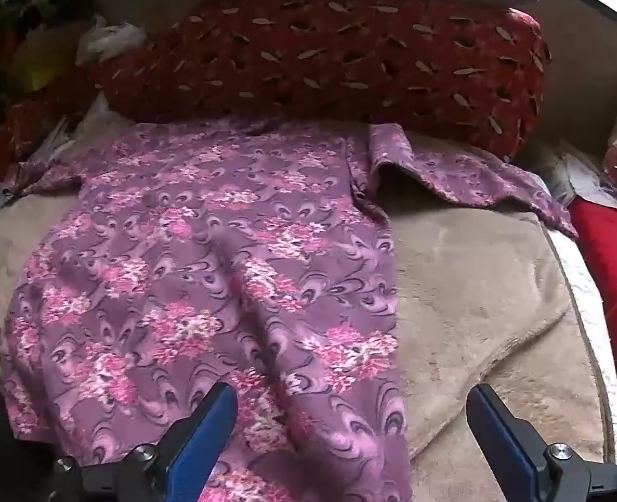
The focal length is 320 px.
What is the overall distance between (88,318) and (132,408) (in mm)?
103

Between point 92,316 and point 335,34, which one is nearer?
point 92,316

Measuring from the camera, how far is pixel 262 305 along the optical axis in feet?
0.71

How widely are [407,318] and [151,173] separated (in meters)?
0.35

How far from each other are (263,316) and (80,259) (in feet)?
0.74

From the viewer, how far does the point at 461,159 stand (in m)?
0.36

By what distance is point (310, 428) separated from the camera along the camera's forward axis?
16.1 centimetres

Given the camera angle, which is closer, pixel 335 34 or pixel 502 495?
pixel 502 495

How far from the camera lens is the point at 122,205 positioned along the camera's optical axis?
0.34m

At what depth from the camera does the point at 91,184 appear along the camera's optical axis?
0.38 meters

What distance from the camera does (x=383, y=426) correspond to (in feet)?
0.52

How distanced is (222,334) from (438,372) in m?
0.15

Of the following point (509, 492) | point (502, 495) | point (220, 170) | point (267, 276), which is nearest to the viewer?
point (509, 492)

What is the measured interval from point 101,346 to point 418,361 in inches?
9.83

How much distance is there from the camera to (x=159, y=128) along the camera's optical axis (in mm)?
481

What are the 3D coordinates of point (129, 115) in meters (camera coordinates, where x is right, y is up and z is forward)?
(-0.476, 0.367, 0.699)

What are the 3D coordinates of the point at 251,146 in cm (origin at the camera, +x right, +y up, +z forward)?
(-7.4, 13.4, 39.4)

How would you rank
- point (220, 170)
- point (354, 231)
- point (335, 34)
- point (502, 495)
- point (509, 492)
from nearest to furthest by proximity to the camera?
1. point (509, 492)
2. point (502, 495)
3. point (354, 231)
4. point (220, 170)
5. point (335, 34)

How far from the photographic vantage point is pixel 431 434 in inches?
6.38

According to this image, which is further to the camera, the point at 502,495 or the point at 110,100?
the point at 110,100

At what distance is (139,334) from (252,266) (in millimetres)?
107

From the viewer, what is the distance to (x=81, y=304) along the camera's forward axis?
0.811 ft

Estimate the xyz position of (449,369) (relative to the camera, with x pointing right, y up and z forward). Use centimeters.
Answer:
(9.4, -7.8, 18.9)
